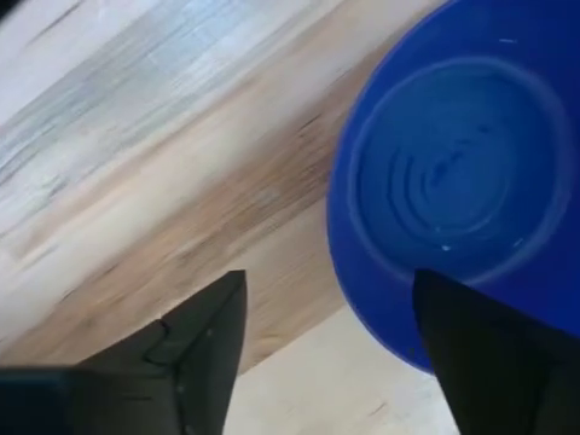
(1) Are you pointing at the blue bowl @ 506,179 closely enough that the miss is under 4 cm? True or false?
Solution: False.
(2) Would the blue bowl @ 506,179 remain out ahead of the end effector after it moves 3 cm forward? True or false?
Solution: True.
